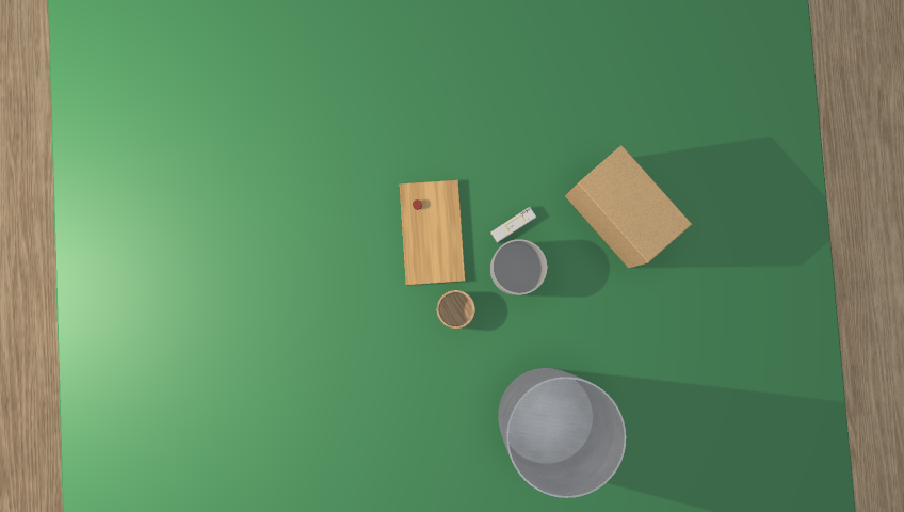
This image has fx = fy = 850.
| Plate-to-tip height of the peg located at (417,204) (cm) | 0.7 |
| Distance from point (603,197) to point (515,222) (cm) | 11.8 |
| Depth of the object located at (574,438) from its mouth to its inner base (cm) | 15.8 |
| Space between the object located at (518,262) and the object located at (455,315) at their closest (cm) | 3.1 |
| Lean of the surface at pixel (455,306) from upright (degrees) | 90 |
